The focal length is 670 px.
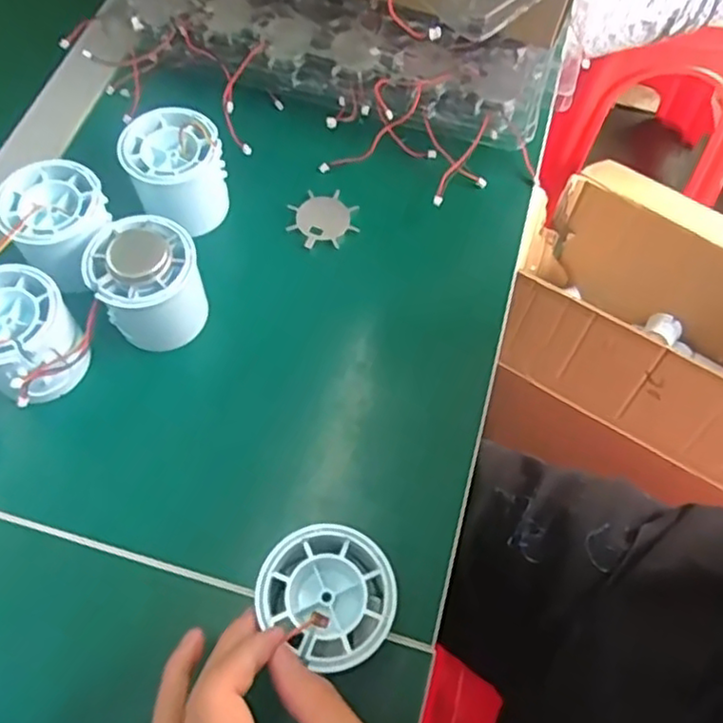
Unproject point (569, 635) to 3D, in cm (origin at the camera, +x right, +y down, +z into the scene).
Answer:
(12.1, 16.0, 39.0)

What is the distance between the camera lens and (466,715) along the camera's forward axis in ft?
1.551

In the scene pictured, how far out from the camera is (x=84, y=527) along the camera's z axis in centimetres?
39.4

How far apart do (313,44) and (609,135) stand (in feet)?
3.991

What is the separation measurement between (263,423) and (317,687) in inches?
8.49

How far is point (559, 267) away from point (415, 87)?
2.500ft

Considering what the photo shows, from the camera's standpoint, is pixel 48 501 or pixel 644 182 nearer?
pixel 48 501

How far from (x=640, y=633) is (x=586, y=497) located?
92mm

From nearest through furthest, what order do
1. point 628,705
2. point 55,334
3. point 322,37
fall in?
point 55,334 < point 628,705 < point 322,37

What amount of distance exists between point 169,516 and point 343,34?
0.324 metres

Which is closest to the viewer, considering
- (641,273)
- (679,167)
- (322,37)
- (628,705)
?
(628,705)

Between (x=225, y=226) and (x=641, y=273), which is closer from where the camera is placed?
(x=225, y=226)

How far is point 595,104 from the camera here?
1119 mm

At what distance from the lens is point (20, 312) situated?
335mm

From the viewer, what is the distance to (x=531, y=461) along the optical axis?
48.0cm

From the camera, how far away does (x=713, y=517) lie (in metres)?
0.426

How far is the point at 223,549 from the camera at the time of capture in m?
0.420

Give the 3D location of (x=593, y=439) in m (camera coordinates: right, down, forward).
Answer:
(0.297, 0.099, 0.859)

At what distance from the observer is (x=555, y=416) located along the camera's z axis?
0.872 m

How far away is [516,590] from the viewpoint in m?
0.417

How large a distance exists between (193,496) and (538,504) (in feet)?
0.739

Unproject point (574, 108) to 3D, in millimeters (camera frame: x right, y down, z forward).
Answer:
(363, -431, 1142)

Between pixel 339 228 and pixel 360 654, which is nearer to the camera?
pixel 360 654
